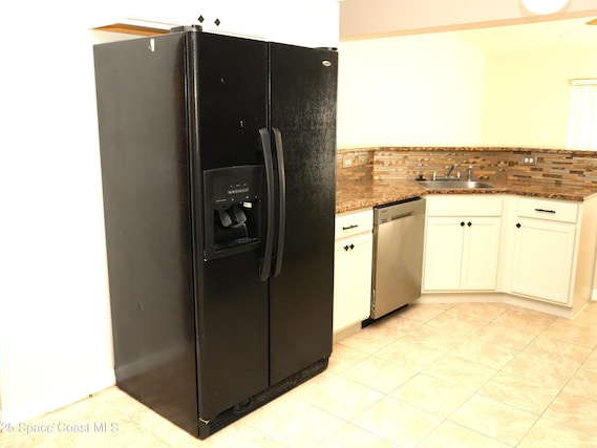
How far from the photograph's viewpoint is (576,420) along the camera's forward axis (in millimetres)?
2471

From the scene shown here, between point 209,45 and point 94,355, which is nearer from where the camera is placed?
point 209,45

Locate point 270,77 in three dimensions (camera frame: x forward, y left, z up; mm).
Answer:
(2309, 126, 658)

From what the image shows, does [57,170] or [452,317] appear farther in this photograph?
[452,317]

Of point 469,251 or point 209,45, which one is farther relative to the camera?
point 469,251

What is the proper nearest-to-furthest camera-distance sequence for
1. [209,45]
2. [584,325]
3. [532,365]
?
[209,45] < [532,365] < [584,325]

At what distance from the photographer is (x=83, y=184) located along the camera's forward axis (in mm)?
2514

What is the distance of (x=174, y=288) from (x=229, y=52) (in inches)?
40.5

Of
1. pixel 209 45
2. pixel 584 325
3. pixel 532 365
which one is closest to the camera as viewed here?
pixel 209 45

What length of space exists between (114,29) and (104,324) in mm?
1468

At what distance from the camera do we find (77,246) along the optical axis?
2533 mm

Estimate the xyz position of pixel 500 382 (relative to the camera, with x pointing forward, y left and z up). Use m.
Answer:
(2.83, -1.13, -0.88)

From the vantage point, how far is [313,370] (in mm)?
2880

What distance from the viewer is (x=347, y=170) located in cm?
411

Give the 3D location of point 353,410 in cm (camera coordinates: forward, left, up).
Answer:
(255, -27, -93)

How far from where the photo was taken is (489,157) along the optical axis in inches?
171

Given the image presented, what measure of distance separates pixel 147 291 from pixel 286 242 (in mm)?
692

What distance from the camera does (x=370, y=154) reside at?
169 inches

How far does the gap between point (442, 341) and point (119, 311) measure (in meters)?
2.01

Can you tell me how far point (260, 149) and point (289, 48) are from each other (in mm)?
513

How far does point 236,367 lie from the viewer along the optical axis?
240cm

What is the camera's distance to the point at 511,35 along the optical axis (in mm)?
6663

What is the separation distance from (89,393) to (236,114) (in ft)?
5.38
